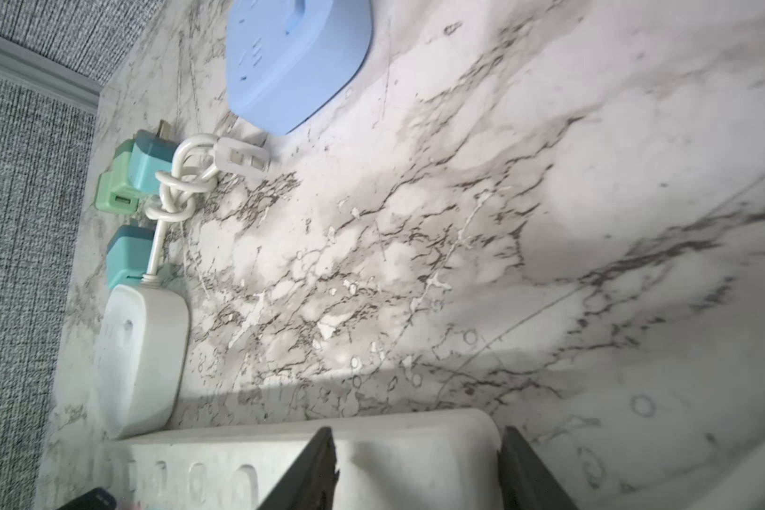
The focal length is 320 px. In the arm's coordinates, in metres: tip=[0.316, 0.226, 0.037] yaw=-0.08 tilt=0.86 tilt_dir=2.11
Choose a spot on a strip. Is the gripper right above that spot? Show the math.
Strip: at (410, 450)
Spot straight below the gripper: (422, 450)
Gap right in the picture ≈ 0.002 m
Gap up in the picture ≈ 0.002 m
Picture right, in the arm's axes = (cos(yaw), sin(yaw)) = (cos(-0.08), sin(-0.08)) = (0.997, -0.080)
Picture up, in the arm's axes = (-sin(yaw), cos(yaw)) = (0.080, 0.997)
Move = gap right · picture right + gap up · picture up = 0.002 · (0.997, -0.080) + 0.002 · (0.080, 0.997) = (0.002, 0.002) m
New position = tip + move = (0.316, 0.226) + (0.002, 0.002) = (0.318, 0.228) m
Distance to move = √(0.002² + 0.002²) = 0.003 m
Lined up (within 0.02 m)? 0.003 < 0.02, so yes
